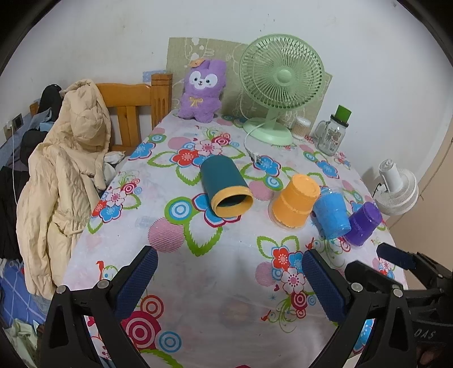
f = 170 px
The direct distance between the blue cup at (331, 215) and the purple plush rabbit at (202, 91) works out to 48.3 cm.
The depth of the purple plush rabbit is 45.9 cm.
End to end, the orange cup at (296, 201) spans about 9.2 cm.
